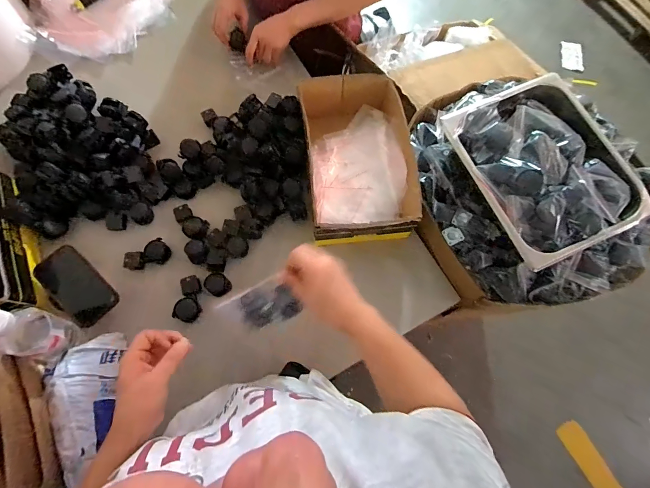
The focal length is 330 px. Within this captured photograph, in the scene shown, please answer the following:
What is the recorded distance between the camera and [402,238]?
2.309ft

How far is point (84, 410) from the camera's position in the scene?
527 mm

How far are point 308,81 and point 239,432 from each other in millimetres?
694

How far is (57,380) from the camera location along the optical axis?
0.536 meters

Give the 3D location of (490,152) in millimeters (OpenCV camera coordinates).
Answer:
(307, -170, 620)

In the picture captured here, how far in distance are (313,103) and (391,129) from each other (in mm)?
191

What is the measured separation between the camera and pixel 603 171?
0.595 m

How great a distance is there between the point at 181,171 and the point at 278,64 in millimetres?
390

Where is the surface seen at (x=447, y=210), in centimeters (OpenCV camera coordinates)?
(24.2, -6.6, 66.0)

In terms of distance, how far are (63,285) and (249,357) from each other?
15.02 inches

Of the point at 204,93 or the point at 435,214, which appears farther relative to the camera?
the point at 204,93

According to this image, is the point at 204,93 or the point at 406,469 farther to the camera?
the point at 204,93

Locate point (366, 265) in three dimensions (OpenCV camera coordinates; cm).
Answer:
(8.8, 4.7, 71.3)

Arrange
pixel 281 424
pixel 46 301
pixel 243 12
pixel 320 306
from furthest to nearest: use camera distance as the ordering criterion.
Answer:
pixel 243 12 > pixel 46 301 > pixel 320 306 > pixel 281 424

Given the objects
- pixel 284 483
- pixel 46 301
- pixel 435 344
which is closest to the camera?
pixel 284 483

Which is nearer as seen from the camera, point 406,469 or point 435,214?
point 406,469

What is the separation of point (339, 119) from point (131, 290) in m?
0.592

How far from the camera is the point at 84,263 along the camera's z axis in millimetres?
639

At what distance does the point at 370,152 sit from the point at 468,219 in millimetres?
265

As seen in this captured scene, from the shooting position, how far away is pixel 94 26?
870 mm

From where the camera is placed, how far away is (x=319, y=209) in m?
0.711

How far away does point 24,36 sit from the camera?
31.72 inches

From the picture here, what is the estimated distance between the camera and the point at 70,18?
0.856m
